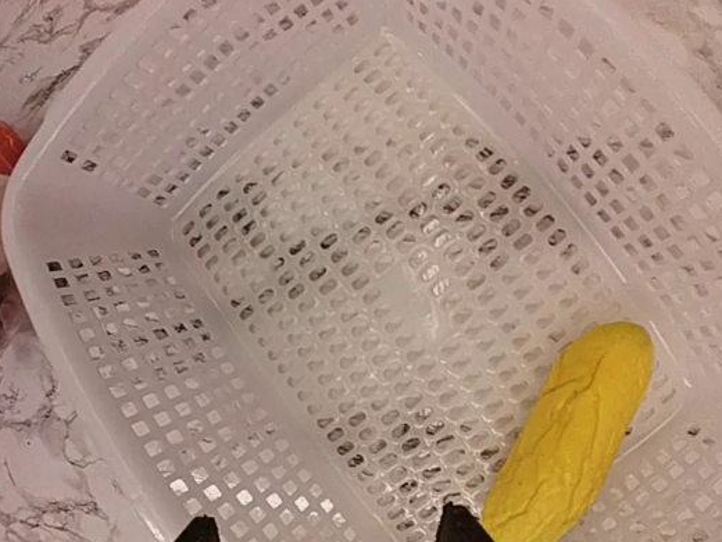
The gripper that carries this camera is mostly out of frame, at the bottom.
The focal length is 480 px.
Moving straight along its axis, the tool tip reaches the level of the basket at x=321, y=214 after 197 mm.
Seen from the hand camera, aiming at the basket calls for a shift up.
